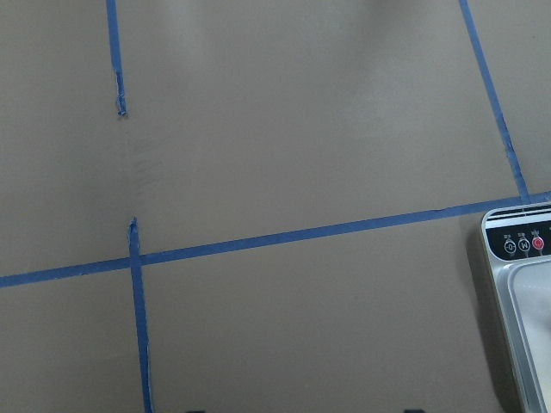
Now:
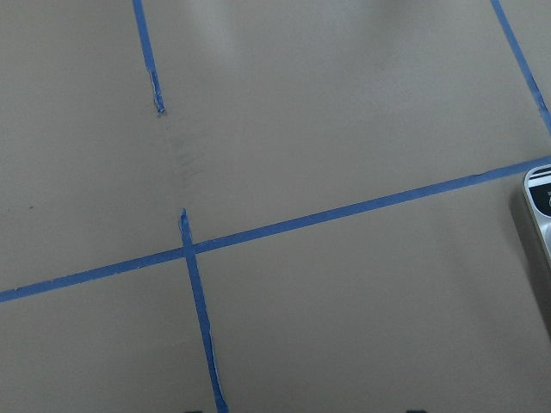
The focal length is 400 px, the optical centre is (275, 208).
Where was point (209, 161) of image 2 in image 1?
[167, 170]
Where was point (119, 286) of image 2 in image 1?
[58, 292]
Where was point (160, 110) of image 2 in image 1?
[121, 113]
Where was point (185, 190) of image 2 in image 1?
[138, 198]
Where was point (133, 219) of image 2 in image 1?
[81, 224]
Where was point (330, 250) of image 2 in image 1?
[280, 274]
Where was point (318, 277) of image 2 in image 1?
[265, 300]
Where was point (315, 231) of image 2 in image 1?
[268, 252]
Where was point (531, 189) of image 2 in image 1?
[488, 231]
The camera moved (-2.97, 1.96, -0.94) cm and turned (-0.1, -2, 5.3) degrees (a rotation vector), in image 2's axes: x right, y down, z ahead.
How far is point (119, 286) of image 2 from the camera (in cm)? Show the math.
In image 1: (58, 292)
Lens distortion: small
With the camera's turn undone = (58, 292) rotated by (0.1, 2, -5.3) degrees = (84, 308)
Parallax in x = 84 − 119 = -35 px
Pixels from centre = 84 − 275 = -191 px
Depth = (focal length × move right − pixels from centre × move ahead) ÷ parallax = (400 × (-2.97) − (-191) × (-0.94)) ÷ (-35) = (-1188 − 179.54) ÷ (-35) = -1367.54 ÷ (-35) = 39.1 cm
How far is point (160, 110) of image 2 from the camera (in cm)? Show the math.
In image 1: (121, 113)
Lens distortion: small
With the camera's turn undone = (121, 113) rotated by (0.1, 2, -5.3) degrees = (129, 127)
Parallax in x = 129 − 160 = -31 px
Pixels from centre = 129 − 275 = -146 px
Depth = (focal length × move right − pixels from centre × move ahead) ÷ parallax = (400 × (-2.97) − (-146) × (-0.94)) ÷ (-31) = (-1188 − 137.24) ÷ (-31) = -1325.24 ÷ (-31) = 42.7 cm
